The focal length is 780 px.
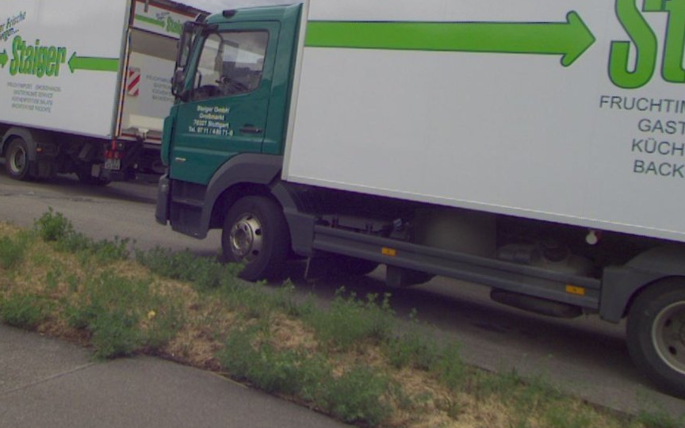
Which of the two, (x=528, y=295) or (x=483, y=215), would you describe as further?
(x=483, y=215)

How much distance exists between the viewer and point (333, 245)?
6896 millimetres

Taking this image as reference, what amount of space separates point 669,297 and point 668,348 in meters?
0.37

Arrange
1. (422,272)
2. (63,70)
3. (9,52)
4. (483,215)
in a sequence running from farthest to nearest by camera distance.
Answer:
(9,52)
(63,70)
(483,215)
(422,272)

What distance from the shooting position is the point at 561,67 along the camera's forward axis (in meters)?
5.89

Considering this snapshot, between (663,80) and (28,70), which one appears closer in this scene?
(663,80)

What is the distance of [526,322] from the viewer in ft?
26.0

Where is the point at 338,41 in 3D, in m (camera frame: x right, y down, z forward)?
(-0.03, -1.43, 6.74)

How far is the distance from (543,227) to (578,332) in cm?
152

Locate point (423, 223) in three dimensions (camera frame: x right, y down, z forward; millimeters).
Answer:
(672, 65, 6951)

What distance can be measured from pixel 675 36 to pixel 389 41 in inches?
80.7

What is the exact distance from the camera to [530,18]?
19.6ft

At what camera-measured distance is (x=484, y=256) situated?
268 inches

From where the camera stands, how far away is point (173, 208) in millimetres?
7944

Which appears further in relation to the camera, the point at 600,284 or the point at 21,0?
the point at 21,0

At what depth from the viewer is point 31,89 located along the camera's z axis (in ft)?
48.3

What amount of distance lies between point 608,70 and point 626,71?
0.11 metres

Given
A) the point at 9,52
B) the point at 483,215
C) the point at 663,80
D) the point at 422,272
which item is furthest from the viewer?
the point at 9,52

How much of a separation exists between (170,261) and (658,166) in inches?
173

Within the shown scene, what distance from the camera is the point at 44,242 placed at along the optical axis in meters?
7.10

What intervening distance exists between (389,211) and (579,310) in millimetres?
1936

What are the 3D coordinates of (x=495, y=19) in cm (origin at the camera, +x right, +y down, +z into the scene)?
(114, -143, 611)

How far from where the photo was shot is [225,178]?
7.49m
